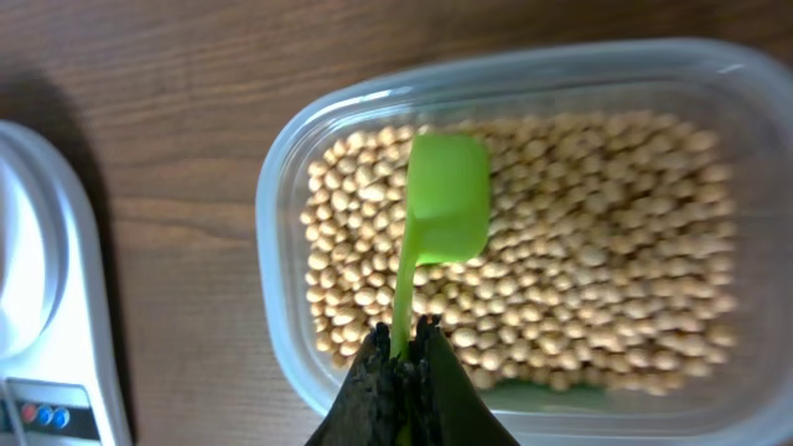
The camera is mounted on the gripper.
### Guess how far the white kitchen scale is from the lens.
Roughly 24.1 centimetres.

